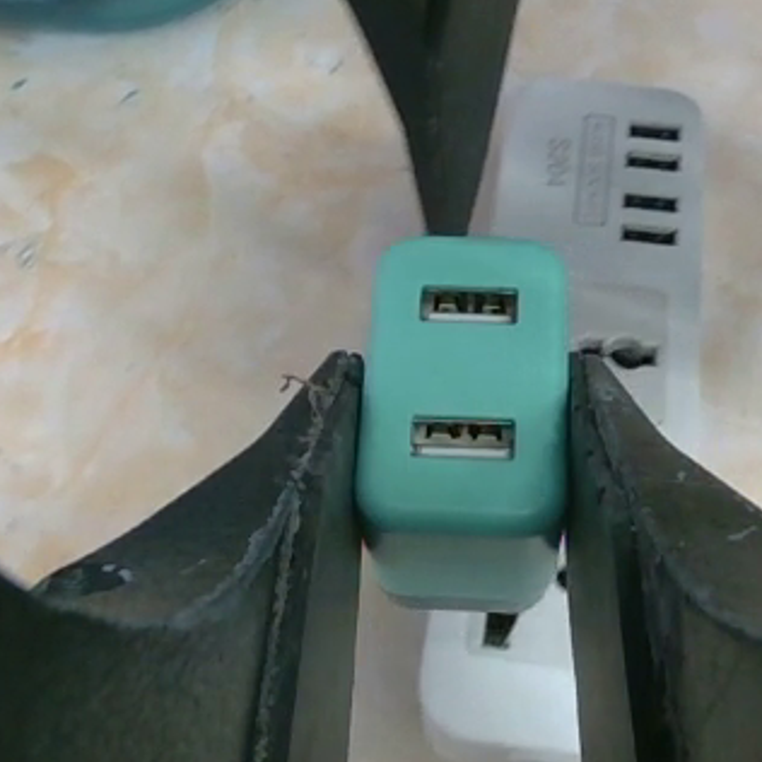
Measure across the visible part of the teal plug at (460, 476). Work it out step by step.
Real span ≈ 5.1 cm
Edges: (454, 609), (473, 238)
Span in pixels = √((473 − 454)² + (609 − 238)²) = 371 px
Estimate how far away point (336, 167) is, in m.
0.289
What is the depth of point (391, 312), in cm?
13.3
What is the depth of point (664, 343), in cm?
22.4
